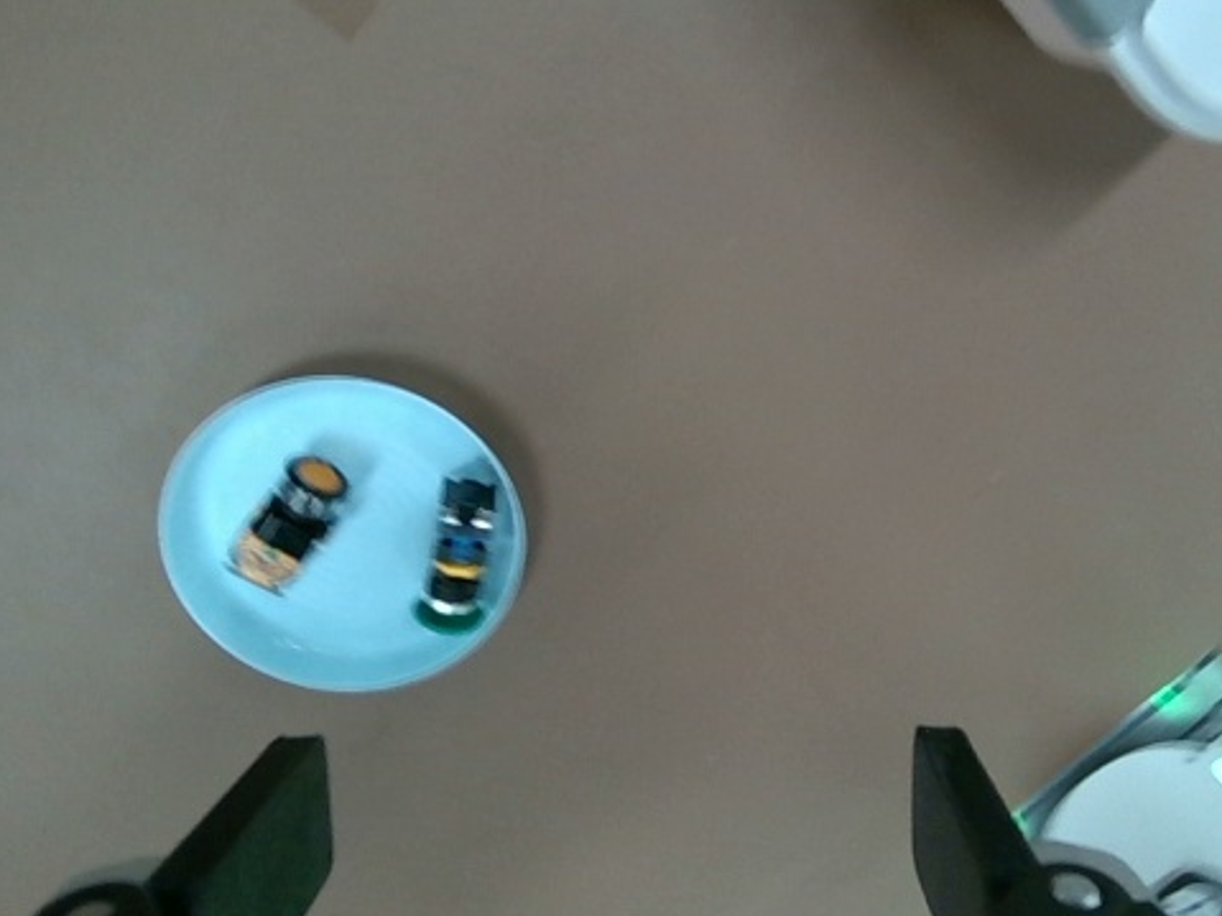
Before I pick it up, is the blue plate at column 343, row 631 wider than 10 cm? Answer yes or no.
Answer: Yes
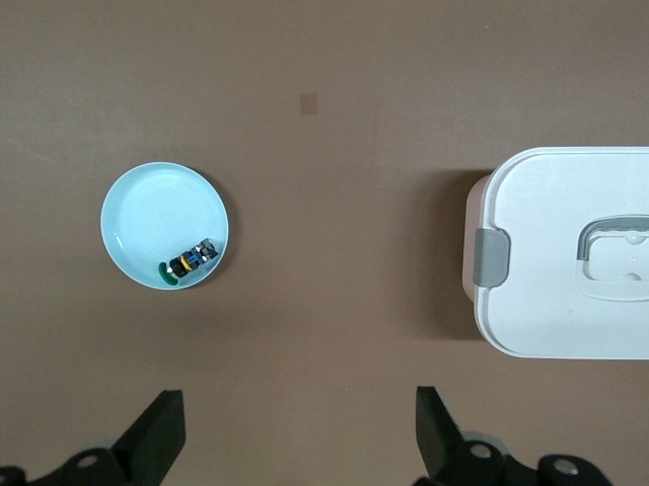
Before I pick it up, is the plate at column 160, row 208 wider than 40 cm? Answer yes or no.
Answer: No
